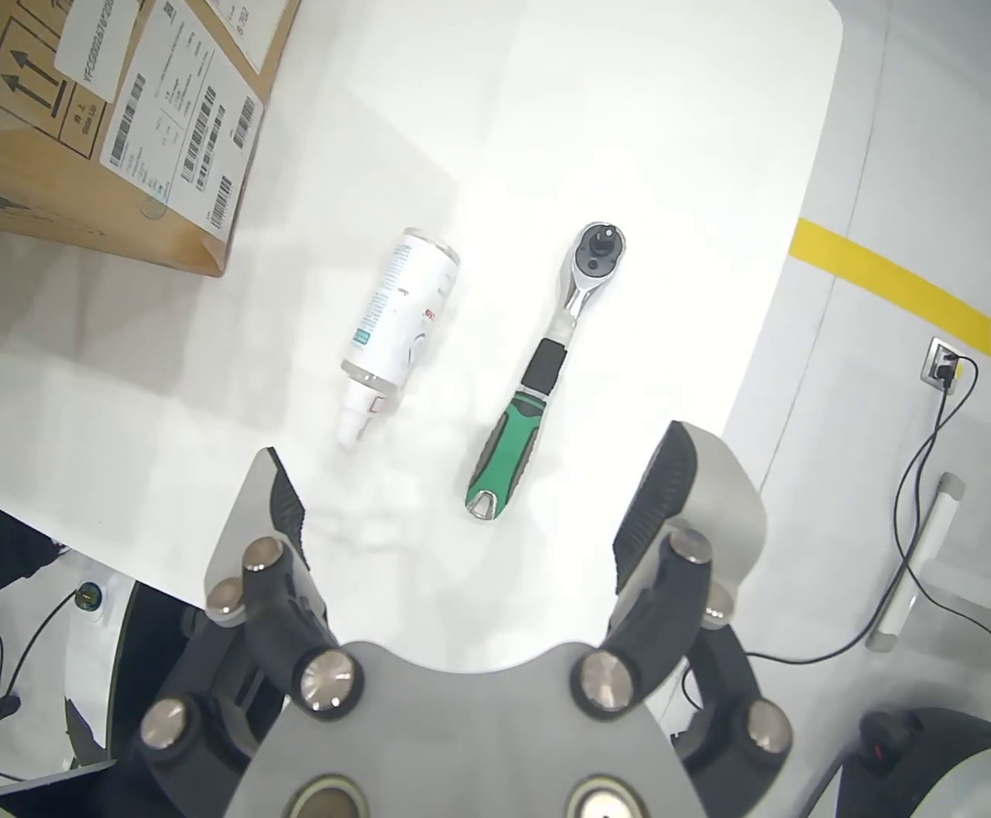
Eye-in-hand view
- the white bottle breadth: 0.040m
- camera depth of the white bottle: 0.219m
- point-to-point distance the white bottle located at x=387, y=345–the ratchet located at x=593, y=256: 0.137m
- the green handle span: 0.083m
